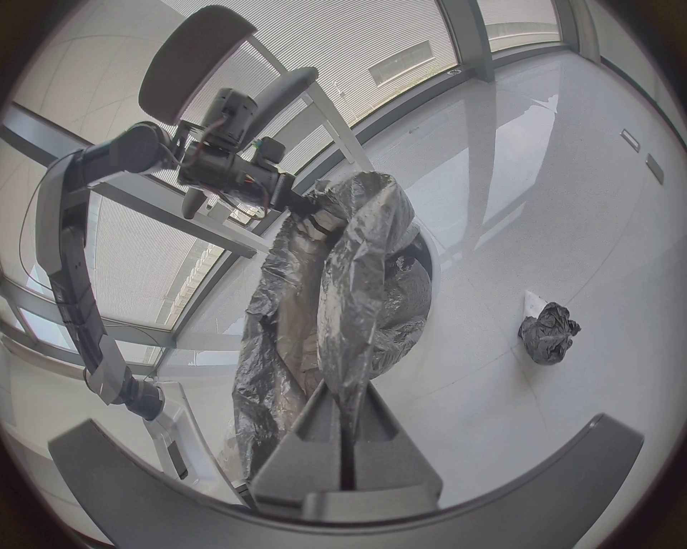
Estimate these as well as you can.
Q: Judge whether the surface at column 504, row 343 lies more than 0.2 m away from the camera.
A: yes
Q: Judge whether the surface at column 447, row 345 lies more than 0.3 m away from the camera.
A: yes
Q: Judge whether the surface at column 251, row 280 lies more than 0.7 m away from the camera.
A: yes
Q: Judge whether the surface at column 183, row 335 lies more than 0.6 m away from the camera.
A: yes
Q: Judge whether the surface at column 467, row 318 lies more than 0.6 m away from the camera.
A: no
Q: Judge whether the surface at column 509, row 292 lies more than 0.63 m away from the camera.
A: no
